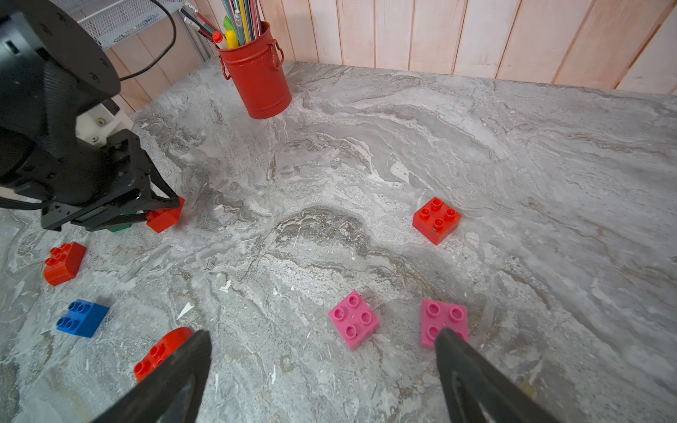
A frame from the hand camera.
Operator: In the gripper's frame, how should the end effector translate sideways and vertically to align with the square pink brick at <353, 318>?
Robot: Right by 2.3 centimetres, down by 8.2 centimetres
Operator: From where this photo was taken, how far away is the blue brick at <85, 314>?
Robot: 27.0 centimetres
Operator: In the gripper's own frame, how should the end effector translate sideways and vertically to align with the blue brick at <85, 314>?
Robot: Left by 27.6 centimetres, down by 13.5 centimetres
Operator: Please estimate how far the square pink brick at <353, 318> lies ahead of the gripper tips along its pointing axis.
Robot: 8.1 centimetres
